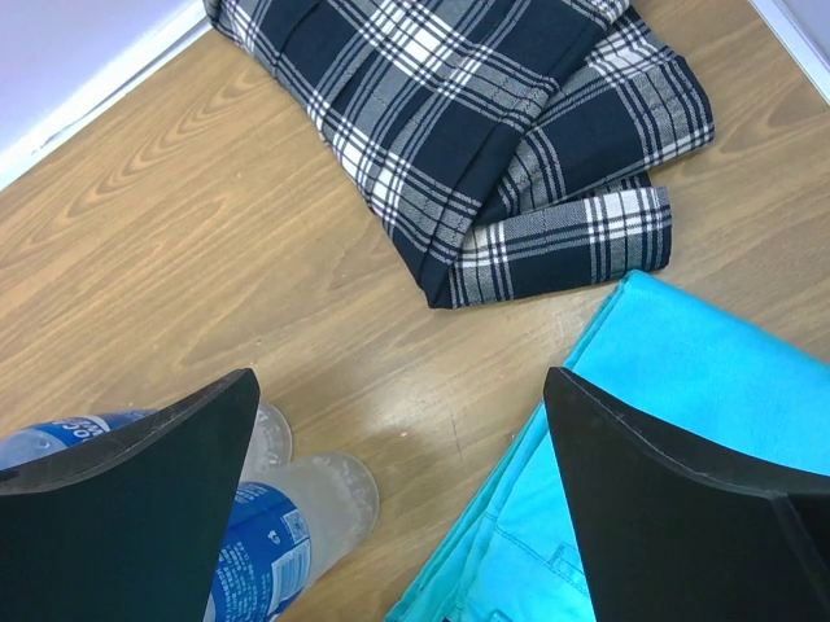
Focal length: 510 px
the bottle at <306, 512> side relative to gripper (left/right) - left
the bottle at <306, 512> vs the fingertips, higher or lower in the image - lower
